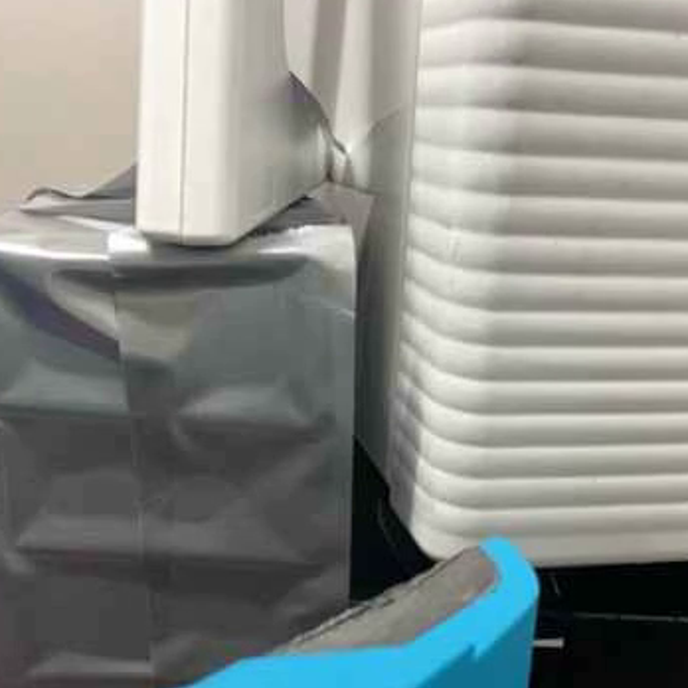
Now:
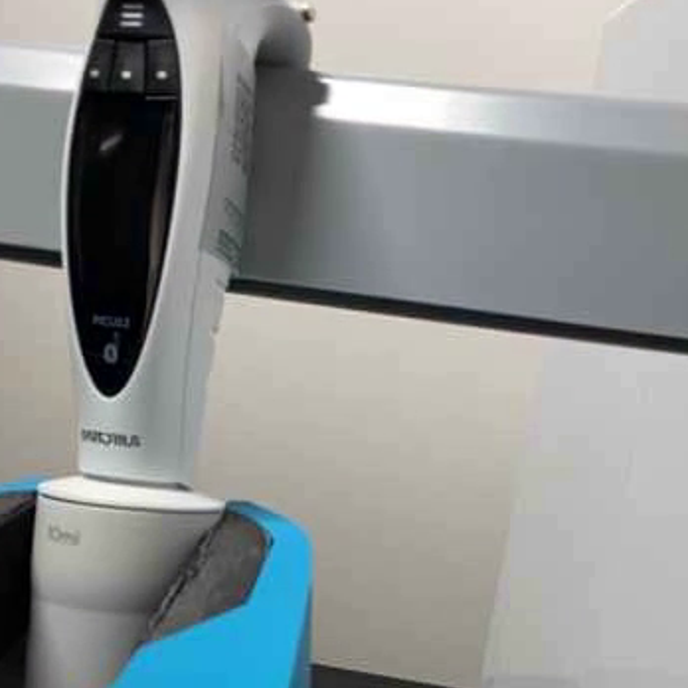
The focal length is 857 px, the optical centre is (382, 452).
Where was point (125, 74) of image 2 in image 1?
out of view
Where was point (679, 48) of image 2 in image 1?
out of view
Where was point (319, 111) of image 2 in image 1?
out of view
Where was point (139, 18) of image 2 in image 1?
out of view
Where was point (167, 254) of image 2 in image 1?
out of view
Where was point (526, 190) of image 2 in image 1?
out of view
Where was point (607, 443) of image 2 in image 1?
out of view
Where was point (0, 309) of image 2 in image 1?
out of view
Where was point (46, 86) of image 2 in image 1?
out of view
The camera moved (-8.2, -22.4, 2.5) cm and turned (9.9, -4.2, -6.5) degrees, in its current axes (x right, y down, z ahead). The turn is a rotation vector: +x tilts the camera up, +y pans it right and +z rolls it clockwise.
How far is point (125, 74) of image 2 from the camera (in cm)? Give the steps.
Match in image 1: out of view, so can't triangulate
Estimated depth: about 12.0 cm
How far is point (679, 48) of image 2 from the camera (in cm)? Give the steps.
Match in image 1: out of view, so can't triangulate
Estimated depth: about 35.3 cm
